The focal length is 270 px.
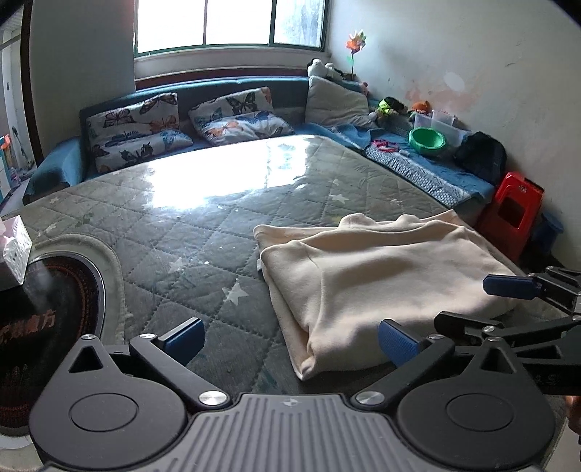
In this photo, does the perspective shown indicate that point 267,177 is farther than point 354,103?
No

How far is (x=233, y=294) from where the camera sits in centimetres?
23.2

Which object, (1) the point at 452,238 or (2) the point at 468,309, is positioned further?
(1) the point at 452,238

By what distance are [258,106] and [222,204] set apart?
5.423ft

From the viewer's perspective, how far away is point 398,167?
145.6 cm

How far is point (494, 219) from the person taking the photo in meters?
1.329

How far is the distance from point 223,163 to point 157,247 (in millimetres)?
236

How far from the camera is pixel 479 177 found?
142.4 cm

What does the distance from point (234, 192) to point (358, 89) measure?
7.786ft

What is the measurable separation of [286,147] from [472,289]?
441 mm

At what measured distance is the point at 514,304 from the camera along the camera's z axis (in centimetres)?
21.5

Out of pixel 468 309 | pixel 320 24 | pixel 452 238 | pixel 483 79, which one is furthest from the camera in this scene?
pixel 320 24

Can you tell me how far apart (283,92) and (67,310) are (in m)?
2.073

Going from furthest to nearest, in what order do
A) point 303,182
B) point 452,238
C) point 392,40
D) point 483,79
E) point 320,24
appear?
1. point 320,24
2. point 392,40
3. point 483,79
4. point 303,182
5. point 452,238

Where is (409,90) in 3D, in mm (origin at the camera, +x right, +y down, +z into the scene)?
(1015, -1438, 1869)

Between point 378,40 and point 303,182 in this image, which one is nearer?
point 303,182

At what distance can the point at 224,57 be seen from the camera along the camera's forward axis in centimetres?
197.3

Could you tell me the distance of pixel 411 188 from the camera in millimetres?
427

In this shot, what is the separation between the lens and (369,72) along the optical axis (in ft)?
6.947

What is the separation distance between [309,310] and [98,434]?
16.5 cm

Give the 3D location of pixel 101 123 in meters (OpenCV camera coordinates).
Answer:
(-1.149, -0.797, 1.173)

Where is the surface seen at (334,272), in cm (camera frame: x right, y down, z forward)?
(3.4, 1.3, 21.9)

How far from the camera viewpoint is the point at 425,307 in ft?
0.673
